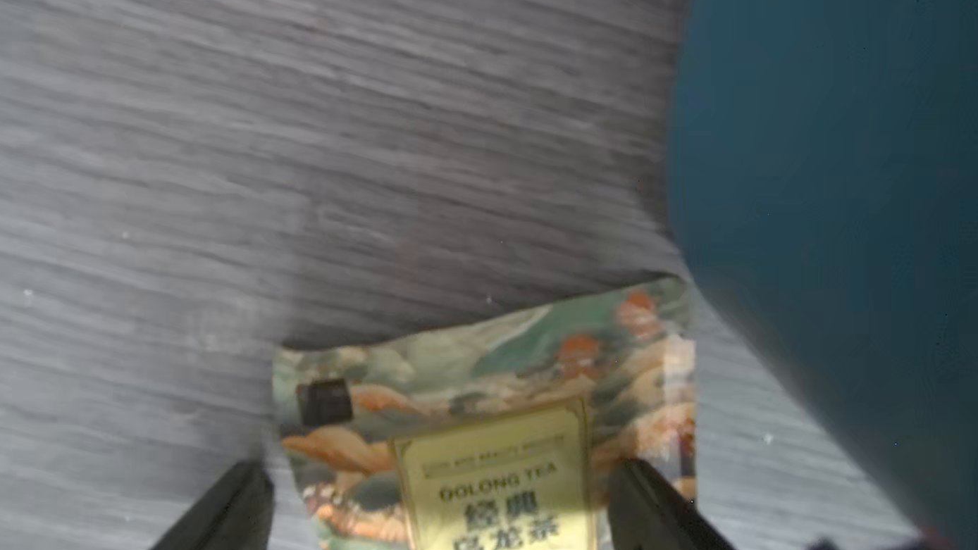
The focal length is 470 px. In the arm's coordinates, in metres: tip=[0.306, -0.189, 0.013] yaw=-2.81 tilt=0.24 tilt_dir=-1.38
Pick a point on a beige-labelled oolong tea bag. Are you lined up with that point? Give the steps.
Beige-labelled oolong tea bag: pixel (503, 496)
Where the gripper would land: (426, 492)
Offset right in the image: about 0.014 m
Offset up in the image: about 0.006 m
Image right, in the arm's axes = (cos(yaw), sin(yaw)) = (cos(-2.81), sin(-2.81)) = (-0.946, -0.326)
Image up, in the arm's axes = (-sin(yaw), cos(yaw)) = (0.326, -0.946)
Move = offset right * image right + offset up * image up = 0.014 * (-0.946, -0.326) + 0.006 * (0.326, -0.946) = (-0.011, -0.010) m
Target = tip + move = (0.306, -0.189) + (-0.011, -0.010) = (0.295, -0.199) m
Distance to move = sqrt((-0.011)^2 + (-0.010)^2) = 0.015 m
Lined up (within 0.02 m)? 0.015 < 0.02, so yes
